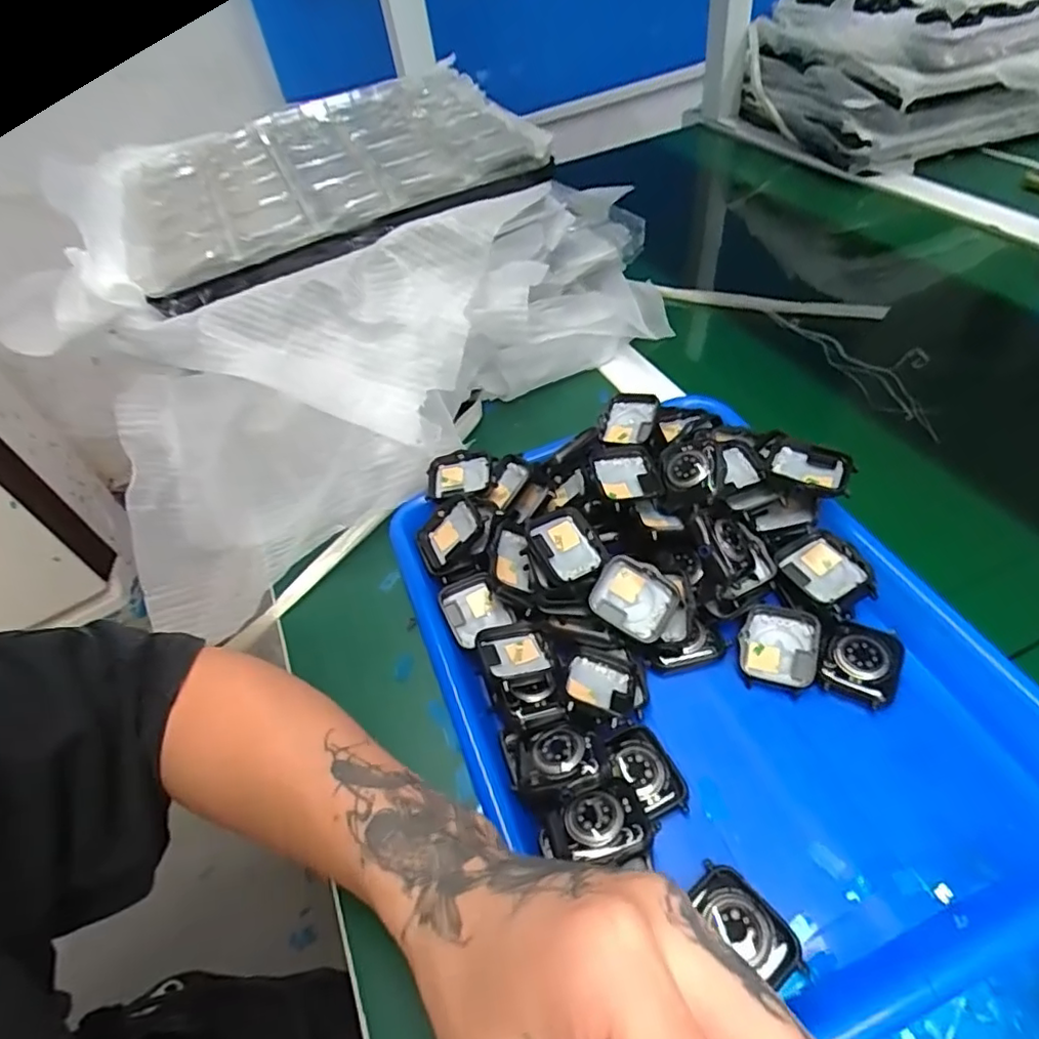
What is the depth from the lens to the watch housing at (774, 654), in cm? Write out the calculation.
Edge pixels: (780, 607), (780, 688)
Real size across the view ≈ 4.3 cm
Apparent size = 688 - 607 = 81 px
Focal length ≈ 610 px
Depth = focal length × real size / apparent size = 610 × 4.3 / 81 = 32.4 cm
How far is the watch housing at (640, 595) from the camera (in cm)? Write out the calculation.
Edge pixels: (598, 577), (671, 618)
Real size across the view ≈ 4.6 cm
Apparent size = √((671 - 598)² + (618 - 577)²) = 84 px
Depth = focal length × real size / apparent size = 610 × 4.6 / 84 = 33.4 cm
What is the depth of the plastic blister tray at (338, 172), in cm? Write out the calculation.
Edge pixels: (130, 279), (542, 128)
Real size across the view ≈ 36.9 cm
Apparent size = √((542 - 130)² + (279 - 128)²) = 439 px
Depth = focal length × real size / apparent size = 610 × 36.9 / 439 = 51.3 cm
